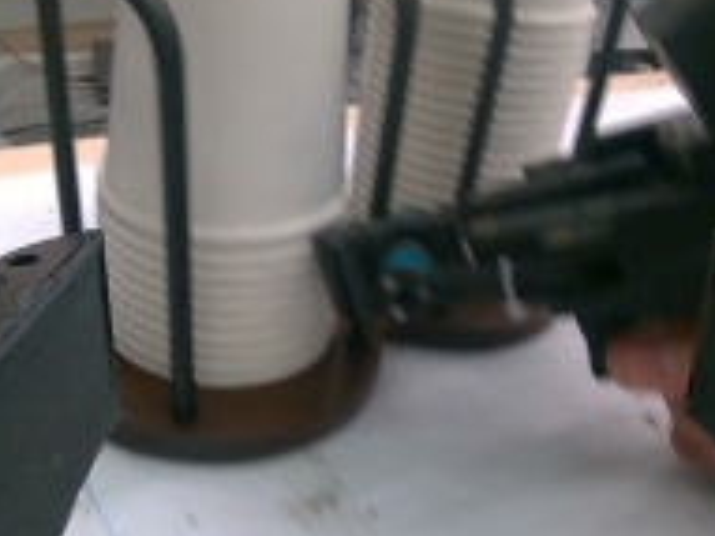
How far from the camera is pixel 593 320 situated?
204mm

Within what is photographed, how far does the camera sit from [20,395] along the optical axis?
0.076 metres

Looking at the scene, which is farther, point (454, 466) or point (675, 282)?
point (454, 466)

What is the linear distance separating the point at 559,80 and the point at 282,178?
0.096 meters

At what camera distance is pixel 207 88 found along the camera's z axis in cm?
20.4

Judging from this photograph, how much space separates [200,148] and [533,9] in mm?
107

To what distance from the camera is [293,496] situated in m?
0.221

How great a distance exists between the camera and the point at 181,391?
0.220m

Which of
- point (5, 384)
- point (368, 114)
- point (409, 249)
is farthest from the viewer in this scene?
point (368, 114)

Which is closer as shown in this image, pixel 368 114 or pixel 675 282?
pixel 675 282

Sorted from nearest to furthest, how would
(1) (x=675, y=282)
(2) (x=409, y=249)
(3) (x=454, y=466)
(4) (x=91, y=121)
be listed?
(1) (x=675, y=282)
(2) (x=409, y=249)
(3) (x=454, y=466)
(4) (x=91, y=121)

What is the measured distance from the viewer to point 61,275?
8.8cm

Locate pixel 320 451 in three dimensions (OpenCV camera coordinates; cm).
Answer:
(-1.1, 5.4, 23.7)

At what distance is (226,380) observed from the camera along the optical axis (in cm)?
23.6

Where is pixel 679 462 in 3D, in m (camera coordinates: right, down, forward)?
(0.100, 0.061, 0.255)

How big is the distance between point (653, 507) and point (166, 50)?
0.183 m

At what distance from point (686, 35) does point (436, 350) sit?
13.8 centimetres

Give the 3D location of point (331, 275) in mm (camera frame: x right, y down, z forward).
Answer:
(-7, 2, 222)

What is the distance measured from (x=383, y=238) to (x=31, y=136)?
187.7cm

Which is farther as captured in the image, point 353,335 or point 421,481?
point 353,335

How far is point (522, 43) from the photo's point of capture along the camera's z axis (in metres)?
0.244

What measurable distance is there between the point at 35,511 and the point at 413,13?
173mm

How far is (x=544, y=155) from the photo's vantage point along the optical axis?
267 millimetres
